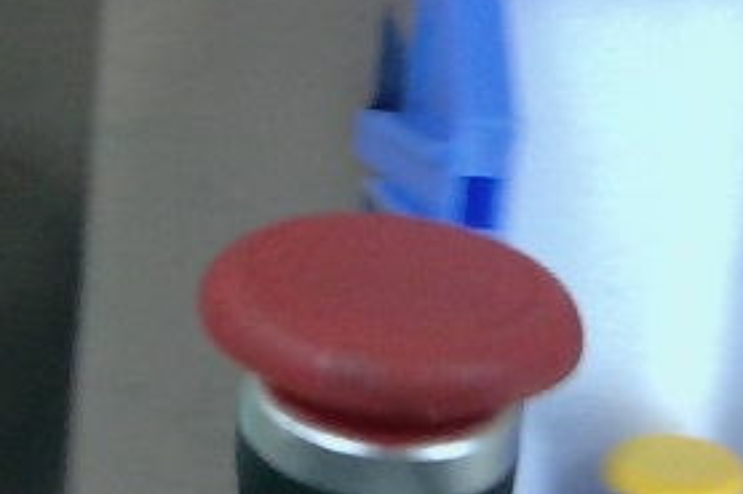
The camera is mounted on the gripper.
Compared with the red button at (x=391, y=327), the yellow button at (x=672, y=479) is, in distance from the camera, farther.
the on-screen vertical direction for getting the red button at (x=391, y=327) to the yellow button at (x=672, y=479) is down
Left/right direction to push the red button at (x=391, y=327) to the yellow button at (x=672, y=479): right.
